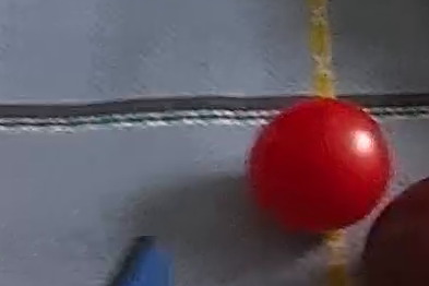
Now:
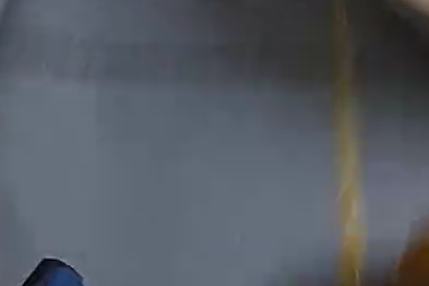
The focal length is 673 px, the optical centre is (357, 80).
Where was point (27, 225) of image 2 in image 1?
out of view
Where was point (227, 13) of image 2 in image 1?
out of view
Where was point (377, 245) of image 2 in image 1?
out of view
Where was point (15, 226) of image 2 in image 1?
out of view
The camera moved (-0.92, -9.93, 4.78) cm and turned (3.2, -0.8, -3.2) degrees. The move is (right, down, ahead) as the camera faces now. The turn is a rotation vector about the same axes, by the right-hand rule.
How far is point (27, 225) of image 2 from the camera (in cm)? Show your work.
In image 1: out of view, so can't triangulate
Depth by eye: about 19.1 cm
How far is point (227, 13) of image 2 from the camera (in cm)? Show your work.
In image 1: out of view, so can't triangulate
Depth by eye: about 27.1 cm
